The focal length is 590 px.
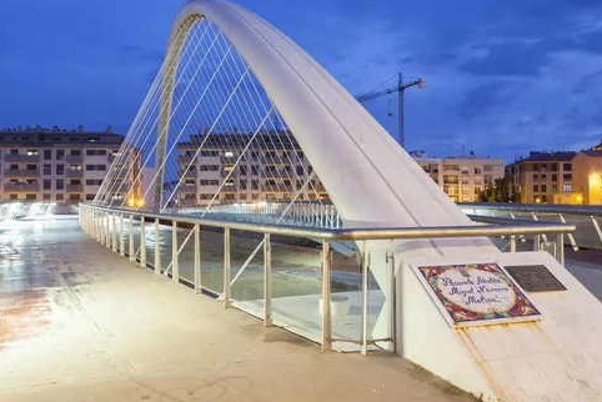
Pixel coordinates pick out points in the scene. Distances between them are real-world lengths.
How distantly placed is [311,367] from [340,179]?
9.10ft

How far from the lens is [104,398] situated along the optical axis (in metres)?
3.60

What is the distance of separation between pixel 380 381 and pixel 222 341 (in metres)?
1.60

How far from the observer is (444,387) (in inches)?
151

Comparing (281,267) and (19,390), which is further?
(281,267)

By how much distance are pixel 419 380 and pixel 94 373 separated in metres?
2.26

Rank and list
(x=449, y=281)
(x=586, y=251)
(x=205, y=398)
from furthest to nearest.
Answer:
(x=586, y=251), (x=449, y=281), (x=205, y=398)

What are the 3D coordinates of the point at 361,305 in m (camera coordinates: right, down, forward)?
(0.49, 0.84, 4.75)

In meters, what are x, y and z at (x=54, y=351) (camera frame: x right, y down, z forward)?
(-2.01, 1.23, 4.75)

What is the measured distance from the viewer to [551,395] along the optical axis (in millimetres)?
3634

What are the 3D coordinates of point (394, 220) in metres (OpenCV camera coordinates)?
(0.92, 0.19, 5.84)

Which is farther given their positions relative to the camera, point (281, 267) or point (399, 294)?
point (281, 267)

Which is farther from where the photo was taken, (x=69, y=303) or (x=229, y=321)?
(x=69, y=303)

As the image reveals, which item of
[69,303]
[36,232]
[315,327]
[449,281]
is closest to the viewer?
[449,281]

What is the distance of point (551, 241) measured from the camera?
228 inches

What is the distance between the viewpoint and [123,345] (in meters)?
4.94

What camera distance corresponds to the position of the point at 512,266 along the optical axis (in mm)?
4736

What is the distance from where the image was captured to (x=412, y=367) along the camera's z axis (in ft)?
13.9

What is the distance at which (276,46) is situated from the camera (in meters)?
9.41

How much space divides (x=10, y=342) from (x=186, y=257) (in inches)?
149

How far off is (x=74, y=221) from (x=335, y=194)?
3201 centimetres

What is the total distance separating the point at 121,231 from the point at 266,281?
9.08 metres

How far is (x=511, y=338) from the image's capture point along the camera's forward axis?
13.2 feet
